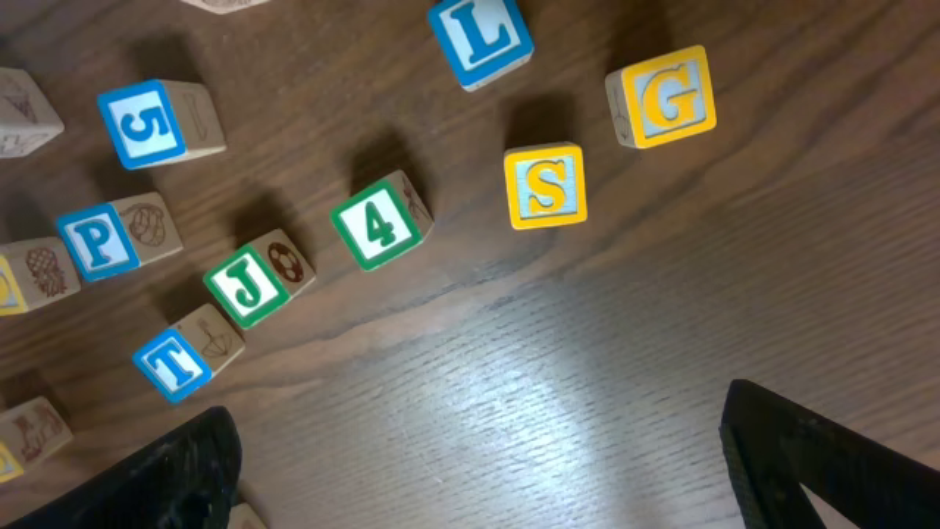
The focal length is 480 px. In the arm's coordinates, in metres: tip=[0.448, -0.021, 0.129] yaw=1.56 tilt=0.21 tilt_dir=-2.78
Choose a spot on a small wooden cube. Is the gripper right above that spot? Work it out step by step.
Small wooden cube: pixel (31, 124)
Where the gripper would land: (489, 268)
Gap right in the image: about -0.202 m
Gap up in the image: about 0.066 m
Image right, in the arm's axes = (cos(yaw), sin(yaw)) = (cos(1.56), sin(1.56)) = (0.011, 1.000)
Image up, in the arm's axes = (-sin(yaw), cos(yaw)) = (-1.000, 0.011)
Move = gap right * image right + gap up * image up = -0.202 * (0.011, 1.000) + 0.066 * (-1.000, 0.011) = (-0.068, -0.201) m
New position = tip + move = (0.448, -0.021) + (-0.068, -0.201) = (0.380, -0.222) m
Distance to move = sqrt((-0.068)^2 + (-0.201)^2) = 0.212 m
Lined up (within 0.02 m)? 0.212 >= 0.02, so no
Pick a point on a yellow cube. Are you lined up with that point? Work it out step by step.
Yellow cube: pixel (661, 96)
Where the gripper would land: (489, 268)
Gap right in the image: about 0.063 m
Gap up in the image: about 0.075 m
Image right, in the arm's axes = (cos(yaw), sin(yaw)) = (cos(1.56), sin(1.56)) = (0.011, 1.000)
Image up, in the arm's axes = (-sin(yaw), cos(yaw)) = (-1.000, 0.011)
Move = gap right * image right + gap up * image up = 0.063 * (0.011, 1.000) + 0.075 * (-1.000, 0.011) = (-0.074, 0.064) m
New position = tip + move = (0.448, -0.021) + (-0.074, 0.064) = (0.374, 0.043) m
Distance to move = sqrt((-0.074)^2 + 0.064^2) = 0.098 m
Lined up (within 0.02 m)? 0.098 >= 0.02, so no
